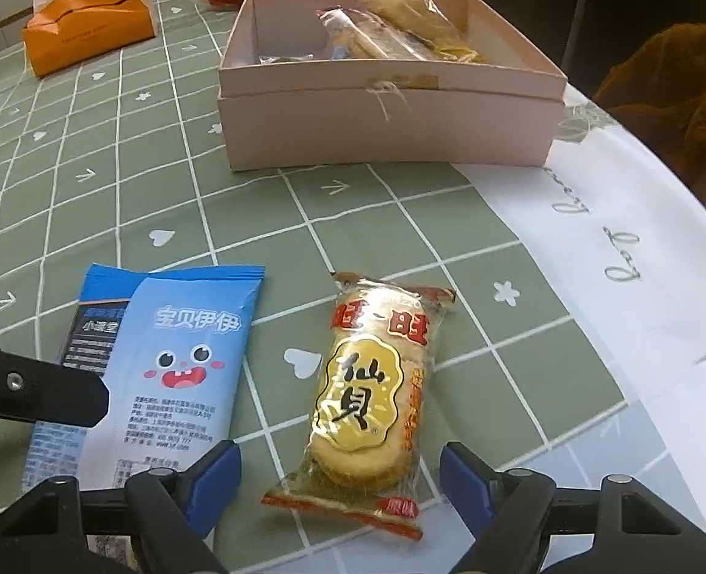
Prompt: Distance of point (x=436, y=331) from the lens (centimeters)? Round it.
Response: 19 cm

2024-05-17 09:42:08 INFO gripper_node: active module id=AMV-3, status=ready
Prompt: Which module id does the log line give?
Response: AMV-3

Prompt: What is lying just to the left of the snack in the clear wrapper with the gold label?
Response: A blue and white packet

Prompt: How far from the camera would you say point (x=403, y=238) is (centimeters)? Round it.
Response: 23 cm

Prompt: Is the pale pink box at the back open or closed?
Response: Open

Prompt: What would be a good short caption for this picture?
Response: Wrapped snacks on a green checked tablecloth

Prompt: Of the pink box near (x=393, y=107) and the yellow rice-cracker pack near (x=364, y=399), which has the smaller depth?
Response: the yellow rice-cracker pack

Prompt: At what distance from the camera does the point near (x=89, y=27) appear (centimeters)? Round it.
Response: 40 cm

